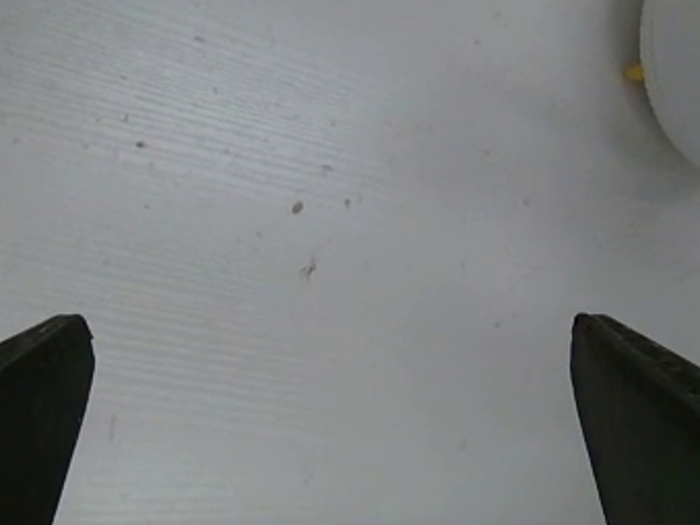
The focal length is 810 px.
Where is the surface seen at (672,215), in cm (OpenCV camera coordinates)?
(18.6, -2.7, 46.5)

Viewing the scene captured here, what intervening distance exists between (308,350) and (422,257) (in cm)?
7.1

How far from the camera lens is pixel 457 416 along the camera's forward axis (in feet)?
1.27

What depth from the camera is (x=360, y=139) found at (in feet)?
1.16

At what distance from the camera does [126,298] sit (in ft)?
1.00

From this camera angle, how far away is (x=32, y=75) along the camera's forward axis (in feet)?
0.93

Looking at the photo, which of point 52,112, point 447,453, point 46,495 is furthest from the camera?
point 447,453

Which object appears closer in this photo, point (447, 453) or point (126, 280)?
point (126, 280)

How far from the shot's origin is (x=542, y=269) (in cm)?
41.3

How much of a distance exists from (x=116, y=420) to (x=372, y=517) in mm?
128

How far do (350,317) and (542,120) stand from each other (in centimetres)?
14.8

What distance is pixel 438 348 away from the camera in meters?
0.38

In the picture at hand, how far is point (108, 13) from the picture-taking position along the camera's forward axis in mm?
297

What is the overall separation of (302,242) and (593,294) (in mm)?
178

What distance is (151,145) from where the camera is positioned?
1.007 ft

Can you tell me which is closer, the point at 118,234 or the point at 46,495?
the point at 46,495

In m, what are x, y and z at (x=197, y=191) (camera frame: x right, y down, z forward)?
(-0.060, -0.028, 0.317)

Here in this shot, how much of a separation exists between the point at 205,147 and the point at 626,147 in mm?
245

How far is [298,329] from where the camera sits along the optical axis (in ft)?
1.12

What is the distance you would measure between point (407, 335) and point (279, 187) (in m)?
0.09

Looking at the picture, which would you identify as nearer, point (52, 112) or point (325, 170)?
point (52, 112)

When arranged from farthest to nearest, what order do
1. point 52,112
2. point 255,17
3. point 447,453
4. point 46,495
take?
point 447,453 > point 255,17 > point 52,112 > point 46,495

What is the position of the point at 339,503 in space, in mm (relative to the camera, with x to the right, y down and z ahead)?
(-5, 105, 356)
